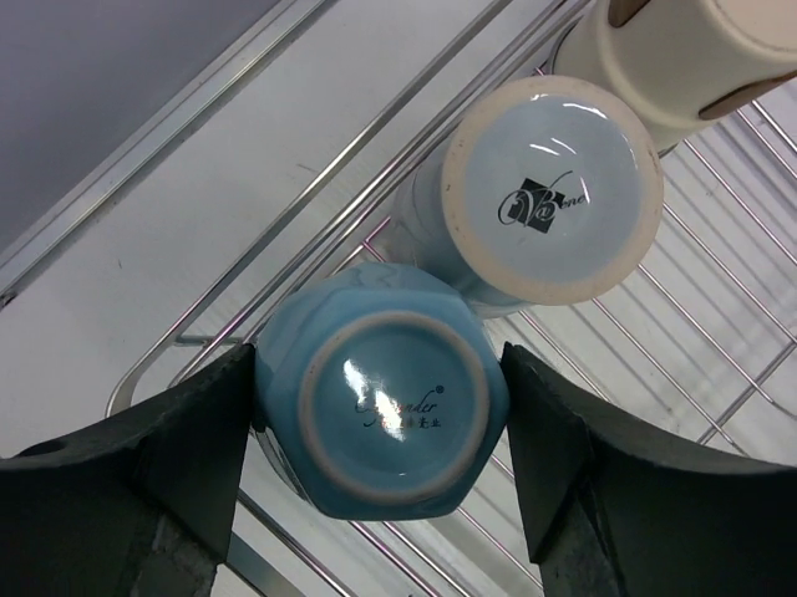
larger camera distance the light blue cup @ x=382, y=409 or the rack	The rack
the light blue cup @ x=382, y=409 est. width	6.6 cm
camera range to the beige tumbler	16.3 cm
